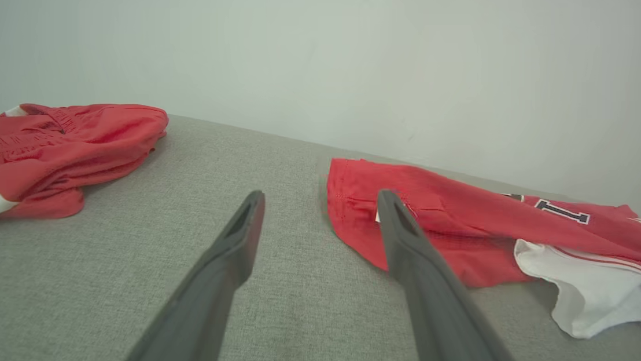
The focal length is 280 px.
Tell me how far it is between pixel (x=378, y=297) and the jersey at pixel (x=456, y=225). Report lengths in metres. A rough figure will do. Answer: 0.14 m
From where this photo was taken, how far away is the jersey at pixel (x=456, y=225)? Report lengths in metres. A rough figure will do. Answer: 0.30 m
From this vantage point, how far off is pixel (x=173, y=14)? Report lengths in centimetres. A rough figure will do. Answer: 54 cm
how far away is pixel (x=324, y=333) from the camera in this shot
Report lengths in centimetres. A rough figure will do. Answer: 19 cm
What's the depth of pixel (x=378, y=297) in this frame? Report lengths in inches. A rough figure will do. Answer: 9 in
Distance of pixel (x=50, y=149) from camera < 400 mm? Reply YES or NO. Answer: YES
